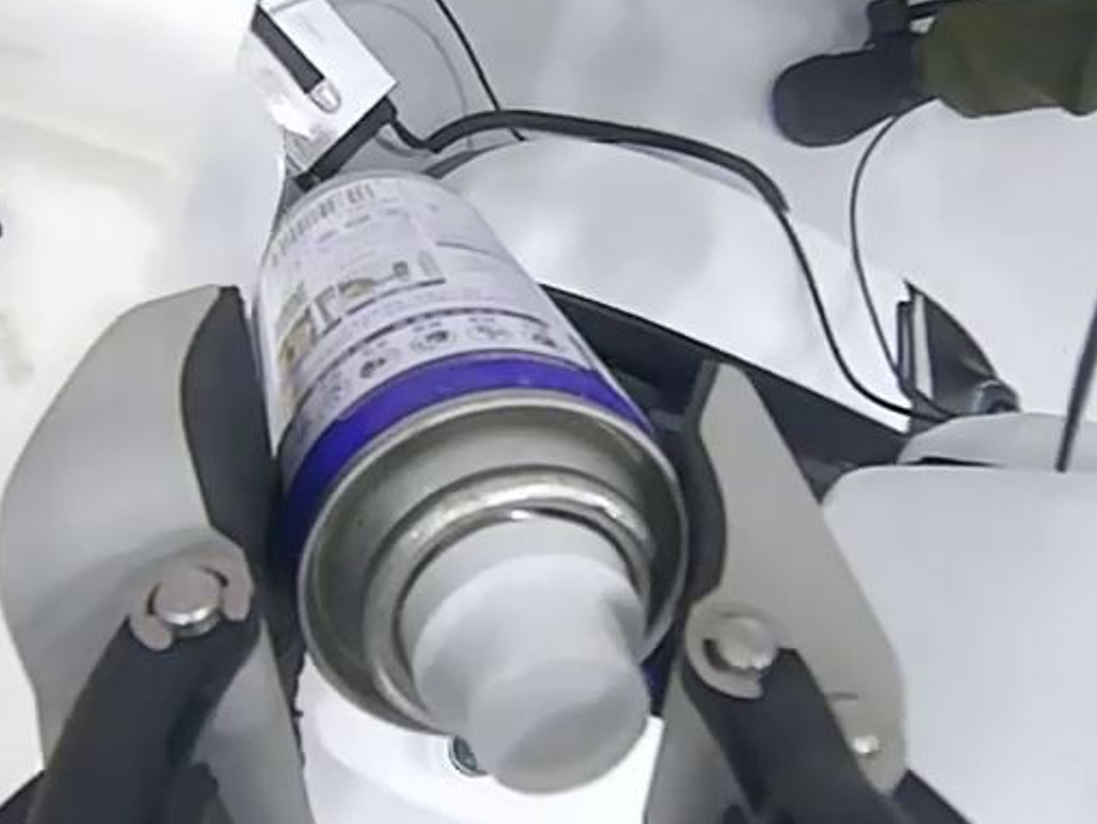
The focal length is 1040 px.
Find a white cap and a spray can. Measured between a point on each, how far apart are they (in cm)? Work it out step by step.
White cap: at (519, 629), depth: about 10.0 cm
Spray can: at (480, 495), depth: about 10.7 cm
Difference across the image: about 1.3 cm
Depth difference = 10.7 - 10.0 = 0.7 cm
Distance = sqrt(difference across the image^2 + depth difference^2) = sqrt(1.3^2 + 0.7^2) = 1.5 cm
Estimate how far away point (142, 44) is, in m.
0.322
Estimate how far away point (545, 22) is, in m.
1.159
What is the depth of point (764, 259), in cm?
89.1
